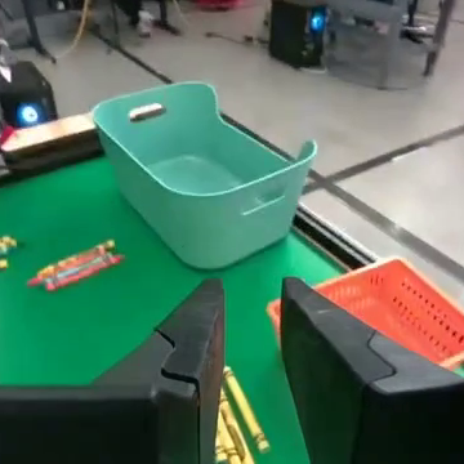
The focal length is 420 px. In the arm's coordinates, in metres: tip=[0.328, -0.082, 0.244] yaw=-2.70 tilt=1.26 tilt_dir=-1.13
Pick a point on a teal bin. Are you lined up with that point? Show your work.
Teal bin: at (230, 218)
Going straight down, the gripper lands: below the image
Gap right in the image ≈ -0.001 m
Gap up in the image ≈ 0.262 m
Image right, in the arm's axes = (cos(yaw), sin(yaw)) = (cos(-2.70), sin(-2.70)) = (-0.904, -0.427)
Image up, in the arm's axes = (-sin(yaw), cos(yaw)) = (0.427, -0.904)
Move = gap right * image right + gap up * image up = -0.001 * (-0.904, -0.427) + 0.262 * (0.427, -0.904) = (0.113, -0.236) m
Goal = tip + move = (0.328, -0.082) + (0.113, -0.236) = (0.441, -0.318) m
Length of the move = sqrt(0.113^2 + (-0.236)^2) = 0.262 m
Lined up (within 0.02 m)? 0.262 >= 0.02, so no
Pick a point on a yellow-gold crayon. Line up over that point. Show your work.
Yellow-gold crayon: at (232, 384)
Going straight down, the gripper lands: below the image
Gap right in the image ≈ -0.002 m
Gap up in the image ≈ 0.126 m
Image right, in the arm's axes = (cos(yaw), sin(yaw)) = (cos(-2.70), sin(-2.70)) = (-0.904, -0.427)
Image up, in the arm's axes = (-sin(yaw), cos(yaw)) = (0.427, -0.904)
Move = gap right * image right + gap up * image up = -0.002 * (-0.904, -0.427) + 0.126 * (0.427, -0.904) = (0.056, -0.113) m
Goal = tip + move = (0.328, -0.082) + (0.056, -0.113) = (0.384, -0.195) m
Length of the move = sqrt(0.056^2 + (-0.113)^2) = 0.126 m
Lined up before the move (within 0.02 m)? 0.126 >= 0.02, so no
